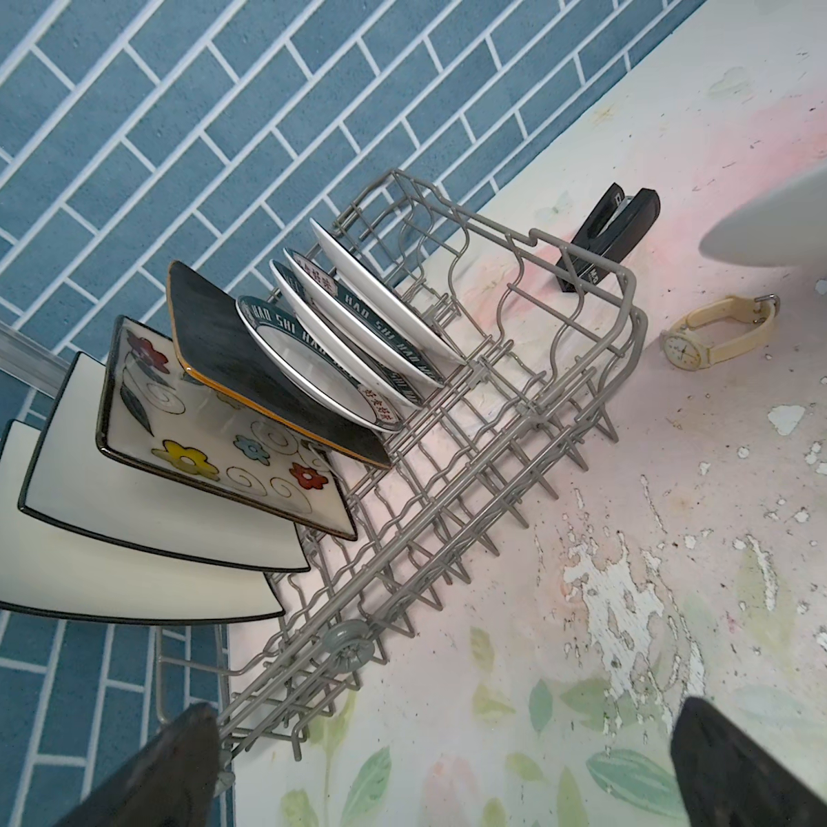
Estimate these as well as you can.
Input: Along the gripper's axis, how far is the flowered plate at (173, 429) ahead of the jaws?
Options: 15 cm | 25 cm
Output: 25 cm
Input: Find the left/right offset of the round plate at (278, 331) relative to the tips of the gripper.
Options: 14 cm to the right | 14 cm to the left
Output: 14 cm to the left
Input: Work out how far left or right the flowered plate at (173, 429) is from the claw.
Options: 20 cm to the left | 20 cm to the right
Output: 20 cm to the left
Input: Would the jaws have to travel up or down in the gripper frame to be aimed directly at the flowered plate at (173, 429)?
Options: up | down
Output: down
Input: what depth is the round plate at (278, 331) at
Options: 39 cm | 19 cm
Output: 39 cm
